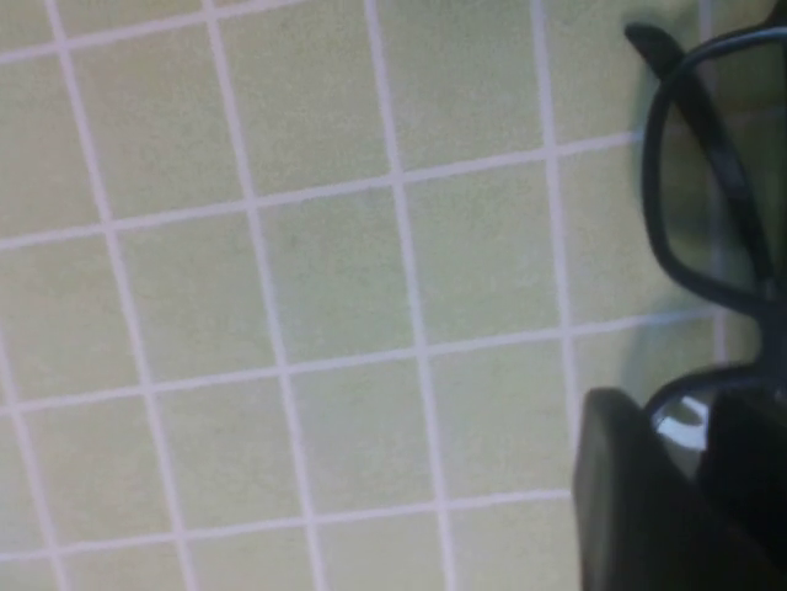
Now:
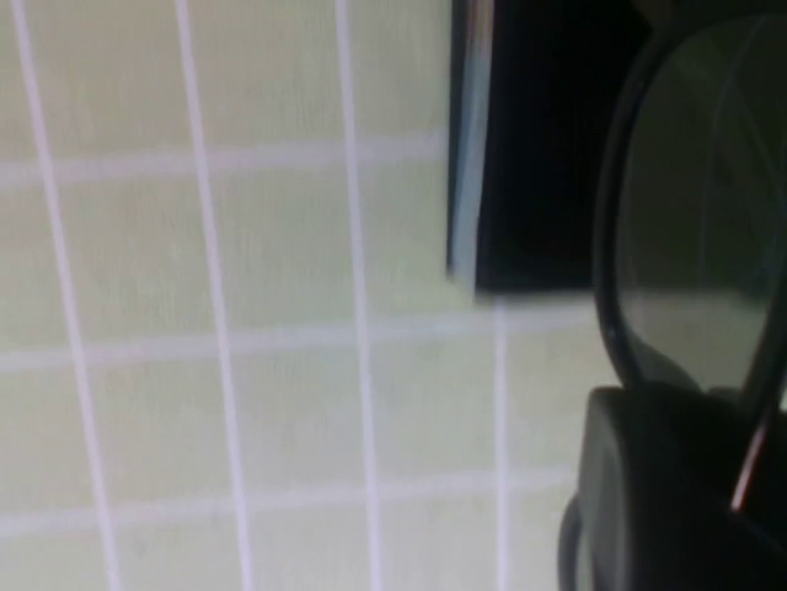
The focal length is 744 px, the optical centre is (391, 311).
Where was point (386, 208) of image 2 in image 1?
out of view
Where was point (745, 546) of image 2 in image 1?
on the gripper
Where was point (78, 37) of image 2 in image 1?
out of view
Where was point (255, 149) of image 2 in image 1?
out of view
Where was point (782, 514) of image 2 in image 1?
on the gripper
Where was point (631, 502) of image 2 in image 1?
on the gripper
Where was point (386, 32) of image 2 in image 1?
out of view
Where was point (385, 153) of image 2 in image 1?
out of view
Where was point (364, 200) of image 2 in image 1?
out of view
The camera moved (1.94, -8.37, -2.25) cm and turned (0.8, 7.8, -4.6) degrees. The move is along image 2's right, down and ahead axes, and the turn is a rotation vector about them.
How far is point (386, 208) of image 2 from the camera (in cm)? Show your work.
Same point in image 1: out of view, so can't triangulate
Depth by eye ≈ 22.1 cm
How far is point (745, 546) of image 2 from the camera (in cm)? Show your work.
Same point in image 1: it moves with the camera, so can't triangulate
Depth by eye ≈ 7.5 cm
